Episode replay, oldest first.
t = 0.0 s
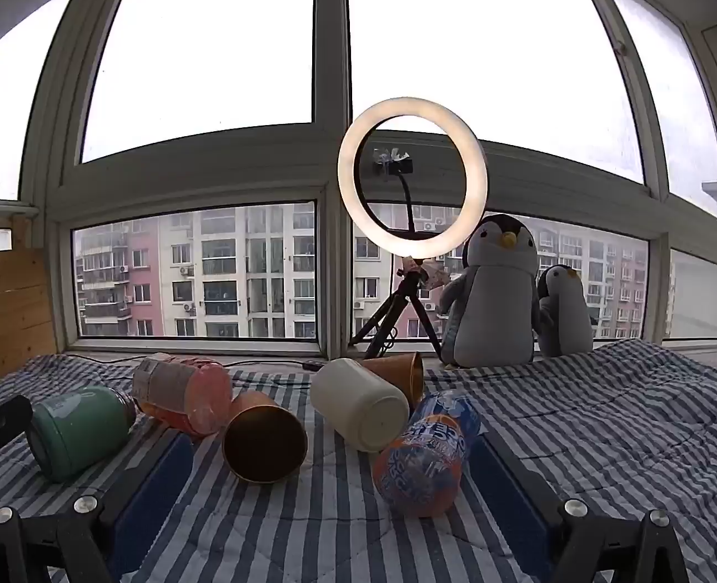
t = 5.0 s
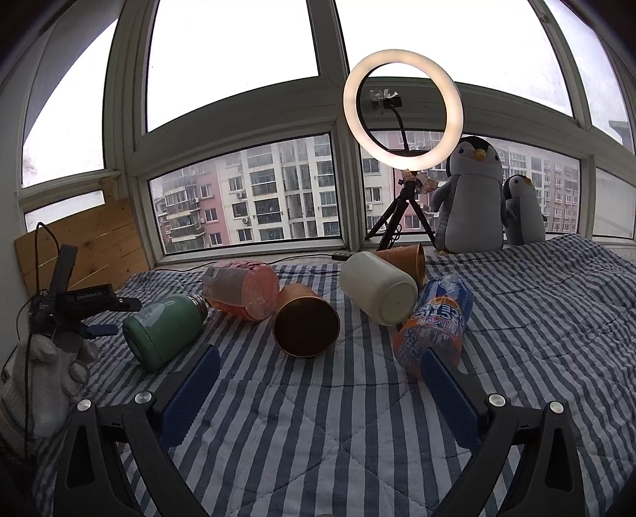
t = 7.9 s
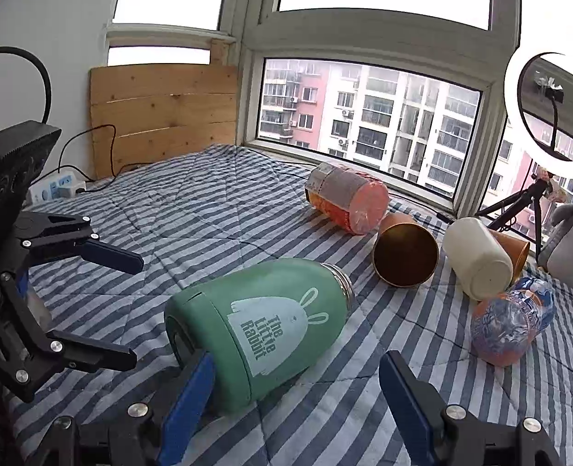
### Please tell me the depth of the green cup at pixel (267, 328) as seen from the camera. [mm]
137mm

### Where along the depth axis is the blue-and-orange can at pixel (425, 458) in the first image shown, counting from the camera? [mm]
209mm

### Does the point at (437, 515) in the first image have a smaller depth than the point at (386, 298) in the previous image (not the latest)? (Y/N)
Y

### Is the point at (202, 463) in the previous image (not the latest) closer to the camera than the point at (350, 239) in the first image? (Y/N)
Y

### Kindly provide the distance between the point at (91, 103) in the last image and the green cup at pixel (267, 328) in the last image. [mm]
647mm

